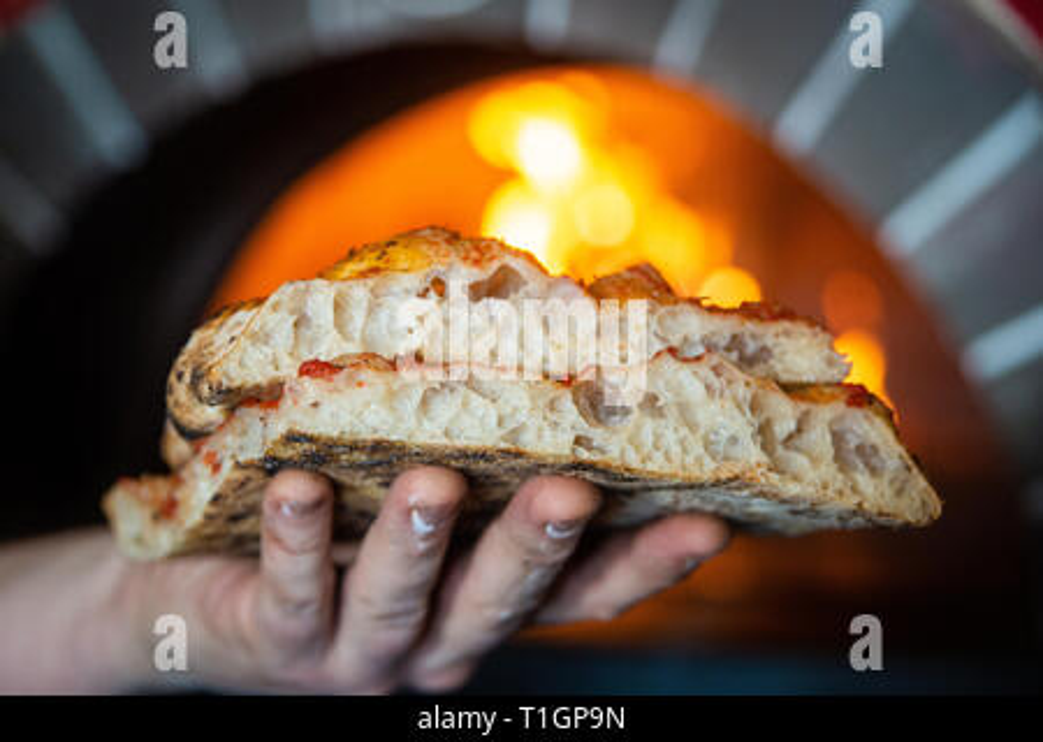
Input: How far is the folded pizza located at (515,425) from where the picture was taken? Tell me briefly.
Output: Roughly 0.376 m.
